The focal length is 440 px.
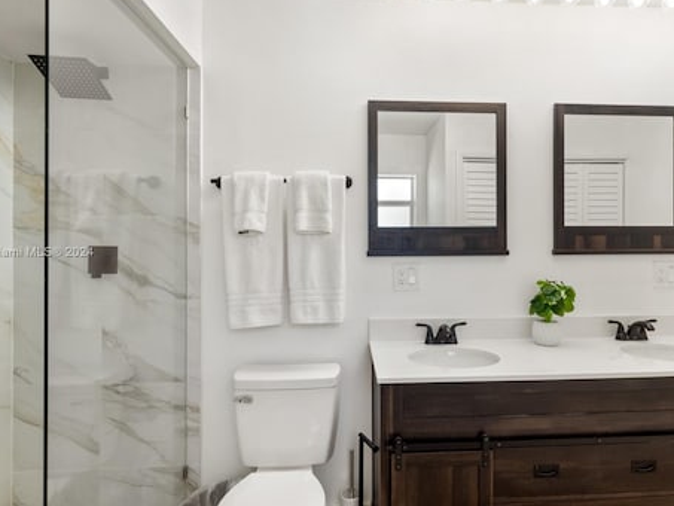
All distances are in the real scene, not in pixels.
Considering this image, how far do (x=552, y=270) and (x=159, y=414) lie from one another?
1.77m

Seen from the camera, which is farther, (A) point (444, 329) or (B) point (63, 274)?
(A) point (444, 329)

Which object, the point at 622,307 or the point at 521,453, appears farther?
the point at 622,307

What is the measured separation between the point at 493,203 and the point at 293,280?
0.94m

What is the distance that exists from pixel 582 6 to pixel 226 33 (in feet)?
5.24

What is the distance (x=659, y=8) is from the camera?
1897 millimetres

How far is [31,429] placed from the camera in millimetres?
1782

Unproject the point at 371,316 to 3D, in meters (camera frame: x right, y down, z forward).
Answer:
(0.16, 0.28, 1.96)

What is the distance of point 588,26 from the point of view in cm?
191

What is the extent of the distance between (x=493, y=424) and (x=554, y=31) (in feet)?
5.63

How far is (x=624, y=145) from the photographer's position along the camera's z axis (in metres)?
1.90

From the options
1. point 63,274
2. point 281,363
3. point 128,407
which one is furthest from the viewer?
point 281,363

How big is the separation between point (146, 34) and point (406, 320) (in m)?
1.49

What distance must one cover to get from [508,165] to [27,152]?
1892 mm

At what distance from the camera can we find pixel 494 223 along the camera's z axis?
1.91 meters

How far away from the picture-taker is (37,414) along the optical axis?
1.74 m

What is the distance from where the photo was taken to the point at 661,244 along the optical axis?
1.88 m

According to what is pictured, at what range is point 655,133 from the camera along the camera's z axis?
6.21 feet

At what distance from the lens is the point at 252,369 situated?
6.15 feet

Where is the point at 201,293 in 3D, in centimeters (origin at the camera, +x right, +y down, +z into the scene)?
(-58, 18, 199)

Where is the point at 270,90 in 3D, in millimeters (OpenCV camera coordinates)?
(-284, -712, 1969)

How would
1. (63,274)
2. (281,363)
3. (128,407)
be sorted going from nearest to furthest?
1. (63,274)
2. (128,407)
3. (281,363)

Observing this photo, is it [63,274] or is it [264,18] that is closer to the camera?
[63,274]
